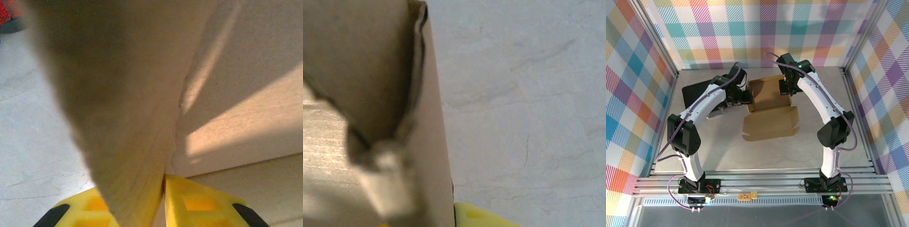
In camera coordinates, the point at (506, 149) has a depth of 0.314 m.
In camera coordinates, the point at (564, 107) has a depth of 0.320 m.
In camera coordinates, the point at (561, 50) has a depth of 0.318 m.
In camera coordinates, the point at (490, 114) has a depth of 0.312 m.
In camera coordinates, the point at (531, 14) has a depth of 0.314 m.
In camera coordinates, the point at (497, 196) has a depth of 0.314 m.
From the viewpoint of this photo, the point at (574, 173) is 0.323 m away.
